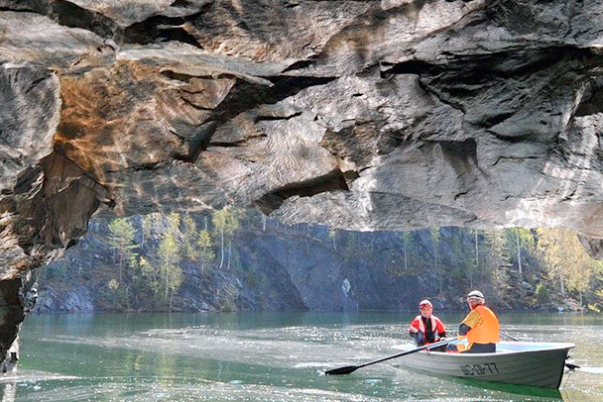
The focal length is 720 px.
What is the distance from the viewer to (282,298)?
6302 cm

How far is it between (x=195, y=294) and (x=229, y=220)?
27.7 feet

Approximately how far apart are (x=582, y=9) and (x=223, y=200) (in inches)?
224

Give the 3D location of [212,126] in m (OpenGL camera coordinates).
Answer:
(-1.00, 0.85, -8.11)

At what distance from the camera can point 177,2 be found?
5.60 meters

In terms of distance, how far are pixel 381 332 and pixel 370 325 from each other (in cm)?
625

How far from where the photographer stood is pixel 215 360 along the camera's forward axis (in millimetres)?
16534

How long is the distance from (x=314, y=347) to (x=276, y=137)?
13.2 meters

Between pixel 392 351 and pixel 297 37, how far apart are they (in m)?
13.9

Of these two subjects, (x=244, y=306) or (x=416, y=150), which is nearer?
(x=416, y=150)

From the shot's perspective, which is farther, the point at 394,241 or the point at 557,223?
the point at 394,241

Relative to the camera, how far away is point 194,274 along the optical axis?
5875 cm

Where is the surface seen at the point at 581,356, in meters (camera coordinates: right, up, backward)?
(6.66, -3.71, -17.10)

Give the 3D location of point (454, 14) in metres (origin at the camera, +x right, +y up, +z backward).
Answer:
(1.26, 1.54, -5.87)

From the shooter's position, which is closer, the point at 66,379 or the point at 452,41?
the point at 452,41

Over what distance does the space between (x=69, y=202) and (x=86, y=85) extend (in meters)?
2.93

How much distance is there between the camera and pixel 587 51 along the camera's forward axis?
6.77m

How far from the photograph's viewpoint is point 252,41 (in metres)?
6.18

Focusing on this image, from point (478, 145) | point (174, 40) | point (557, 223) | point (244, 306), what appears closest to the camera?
point (174, 40)

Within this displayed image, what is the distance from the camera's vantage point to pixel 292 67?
22.3 ft

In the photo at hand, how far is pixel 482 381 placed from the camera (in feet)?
40.1

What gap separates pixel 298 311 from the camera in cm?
5879

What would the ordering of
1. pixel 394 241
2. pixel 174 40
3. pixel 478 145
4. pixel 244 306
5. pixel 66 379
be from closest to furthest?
pixel 174 40 < pixel 478 145 < pixel 66 379 < pixel 244 306 < pixel 394 241
